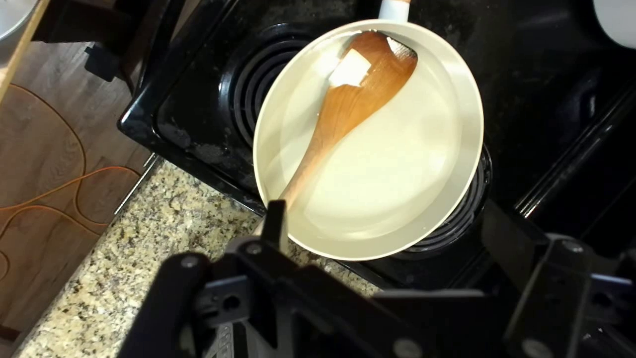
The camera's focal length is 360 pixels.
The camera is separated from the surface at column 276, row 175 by 44.6 cm.
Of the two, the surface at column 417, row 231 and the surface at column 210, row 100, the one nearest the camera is the surface at column 210, row 100.
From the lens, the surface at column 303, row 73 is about 41.3 cm away.
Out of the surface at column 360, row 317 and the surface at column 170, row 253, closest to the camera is the surface at column 360, row 317.
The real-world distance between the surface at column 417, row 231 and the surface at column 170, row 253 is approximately 35.7 cm.
